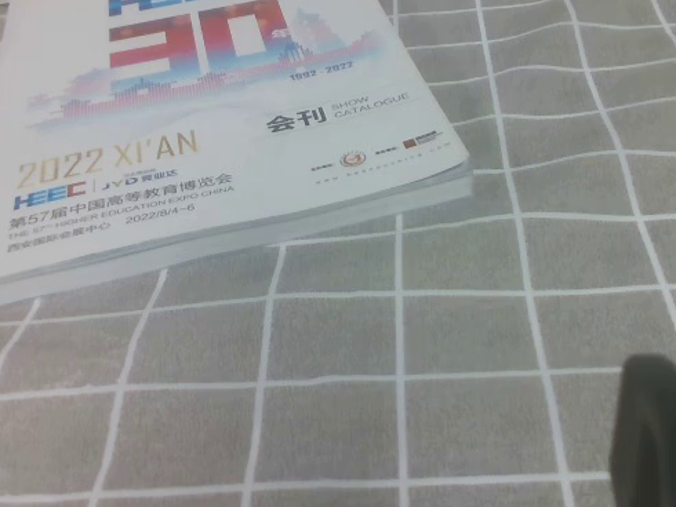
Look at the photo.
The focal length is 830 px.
Find the HEEC catalogue. Give the pixel, then the depth in cm.
=> (209, 120), 37.4 centimetres
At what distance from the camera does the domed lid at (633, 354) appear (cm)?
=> I don't see any domed lid in this image.
